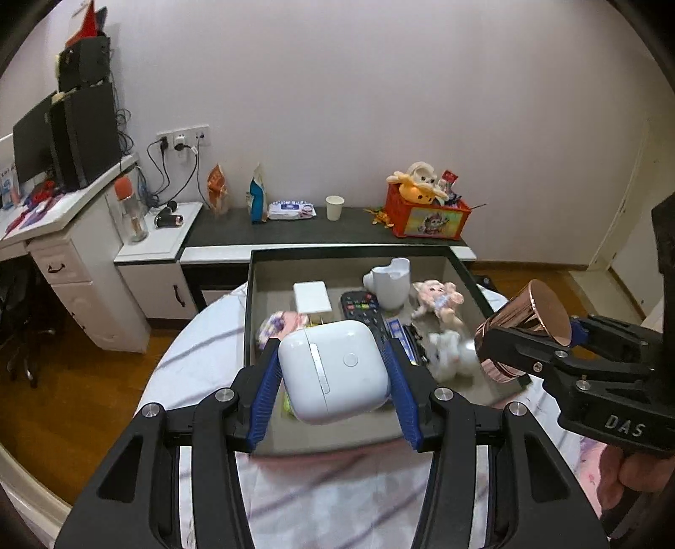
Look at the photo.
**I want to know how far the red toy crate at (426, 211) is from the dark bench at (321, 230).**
427mm

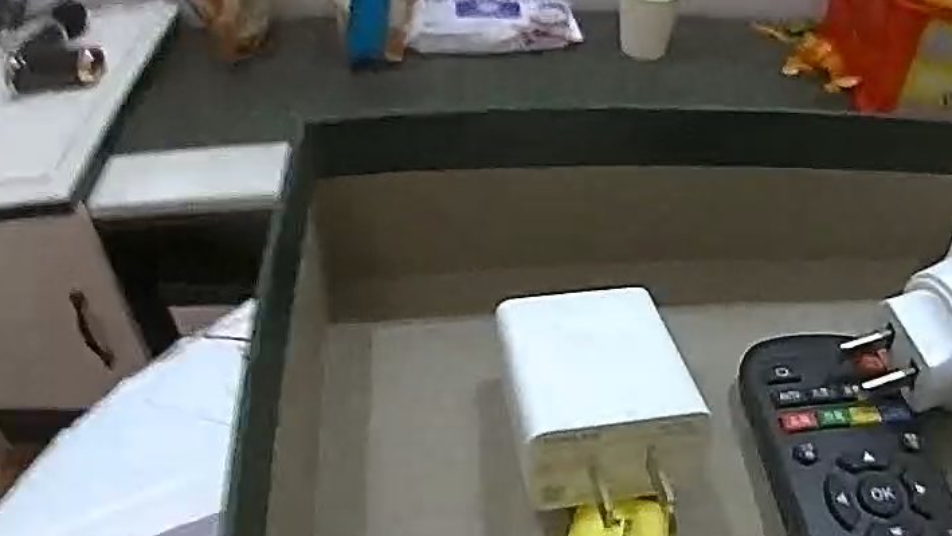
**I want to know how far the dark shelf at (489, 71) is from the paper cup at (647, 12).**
190mm

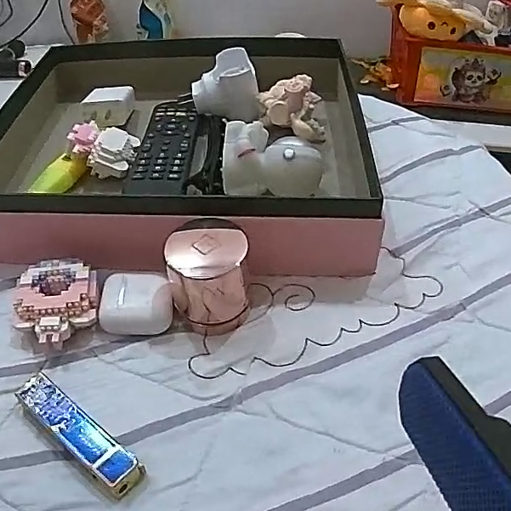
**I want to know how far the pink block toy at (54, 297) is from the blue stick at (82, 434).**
86mm

